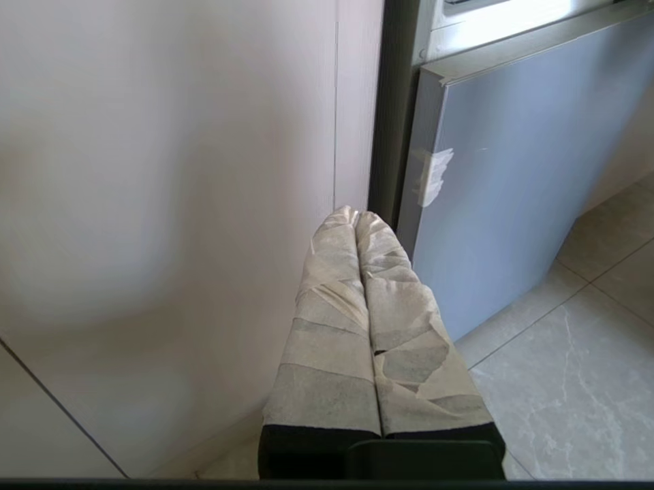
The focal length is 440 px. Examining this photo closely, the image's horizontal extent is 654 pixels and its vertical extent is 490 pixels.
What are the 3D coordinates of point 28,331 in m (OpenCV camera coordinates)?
(-0.333, 0.097, 0.484)

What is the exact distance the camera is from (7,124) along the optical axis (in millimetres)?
358

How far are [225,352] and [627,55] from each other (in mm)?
863

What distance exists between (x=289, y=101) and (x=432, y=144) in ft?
0.681

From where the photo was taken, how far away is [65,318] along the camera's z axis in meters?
0.504

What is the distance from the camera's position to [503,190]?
31.75 inches

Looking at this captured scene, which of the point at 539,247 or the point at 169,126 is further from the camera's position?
the point at 539,247

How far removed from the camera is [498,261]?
0.998 meters

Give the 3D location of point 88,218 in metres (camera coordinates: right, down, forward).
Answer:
(-0.245, -0.028, 0.450)

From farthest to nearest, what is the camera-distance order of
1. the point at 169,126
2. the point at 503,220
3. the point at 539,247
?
the point at 539,247
the point at 503,220
the point at 169,126

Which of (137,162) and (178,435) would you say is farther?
(178,435)

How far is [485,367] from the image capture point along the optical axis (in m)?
1.161

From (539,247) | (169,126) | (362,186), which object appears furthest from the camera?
(539,247)

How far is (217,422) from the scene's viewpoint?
0.884 metres

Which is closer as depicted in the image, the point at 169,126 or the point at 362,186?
the point at 169,126

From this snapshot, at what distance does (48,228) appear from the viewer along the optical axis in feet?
1.412

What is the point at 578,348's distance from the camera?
1.202 meters

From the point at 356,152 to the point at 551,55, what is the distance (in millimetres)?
311

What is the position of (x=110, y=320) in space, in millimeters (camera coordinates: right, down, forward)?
(-272, 95, 548)

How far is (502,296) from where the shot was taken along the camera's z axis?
116.8 cm

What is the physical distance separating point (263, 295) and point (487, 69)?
1.500ft

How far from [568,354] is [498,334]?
181 millimetres

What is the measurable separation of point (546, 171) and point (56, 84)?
2.679 ft
